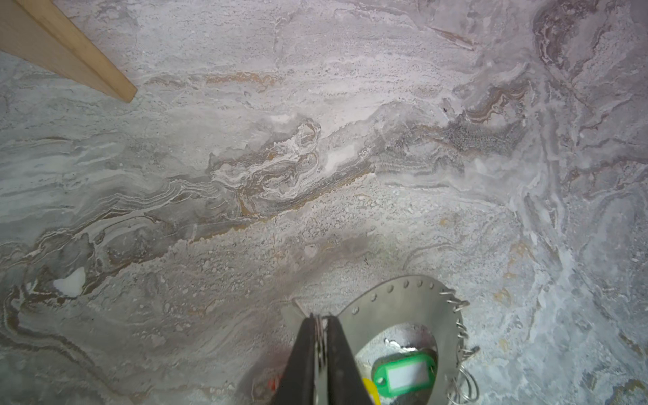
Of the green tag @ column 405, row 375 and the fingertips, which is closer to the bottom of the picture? the green tag @ column 405, row 375
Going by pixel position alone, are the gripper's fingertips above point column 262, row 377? yes
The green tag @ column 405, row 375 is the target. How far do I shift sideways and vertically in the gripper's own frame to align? 6.4 cm right and 9.8 cm down
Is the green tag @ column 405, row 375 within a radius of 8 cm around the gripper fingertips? no
